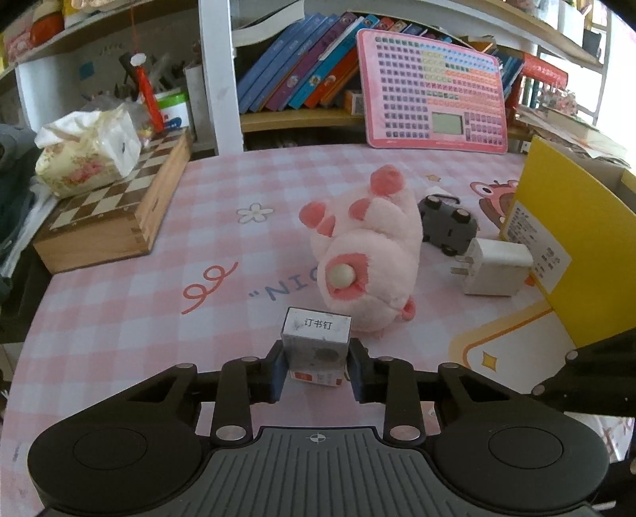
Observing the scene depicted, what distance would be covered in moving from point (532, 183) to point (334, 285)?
21.9 cm

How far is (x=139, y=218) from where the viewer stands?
23.6 cm

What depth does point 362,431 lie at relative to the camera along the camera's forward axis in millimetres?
61

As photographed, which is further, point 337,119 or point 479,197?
point 337,119

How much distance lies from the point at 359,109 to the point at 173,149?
308 millimetres

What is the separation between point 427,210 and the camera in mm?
255

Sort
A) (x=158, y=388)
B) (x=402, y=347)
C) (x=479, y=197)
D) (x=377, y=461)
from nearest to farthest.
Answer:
(x=377, y=461), (x=158, y=388), (x=402, y=347), (x=479, y=197)

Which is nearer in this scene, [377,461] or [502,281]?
[377,461]

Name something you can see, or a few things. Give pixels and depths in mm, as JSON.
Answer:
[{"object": "yellow container", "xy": [572, 247], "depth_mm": 180}, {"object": "white charger plug", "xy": [495, 266], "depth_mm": 197}, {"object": "grey toy car", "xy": [446, 224], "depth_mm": 246}, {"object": "pink plush pig", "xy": [367, 259], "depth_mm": 164}, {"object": "wooden chess box", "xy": [115, 207], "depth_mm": 235}, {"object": "tissue pack", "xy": [85, 151], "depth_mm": 222}]

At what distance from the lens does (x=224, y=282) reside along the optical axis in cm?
23.3

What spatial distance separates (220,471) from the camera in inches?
1.84

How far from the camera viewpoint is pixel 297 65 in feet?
1.399

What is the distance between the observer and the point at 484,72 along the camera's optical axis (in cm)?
42.4

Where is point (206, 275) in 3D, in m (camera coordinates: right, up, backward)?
(-0.095, -0.001, -0.239)

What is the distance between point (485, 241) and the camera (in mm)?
203

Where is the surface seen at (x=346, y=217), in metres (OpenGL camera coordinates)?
(0.017, 0.036, -0.186)

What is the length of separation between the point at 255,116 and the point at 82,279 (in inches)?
15.27

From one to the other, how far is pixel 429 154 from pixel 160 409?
497 mm
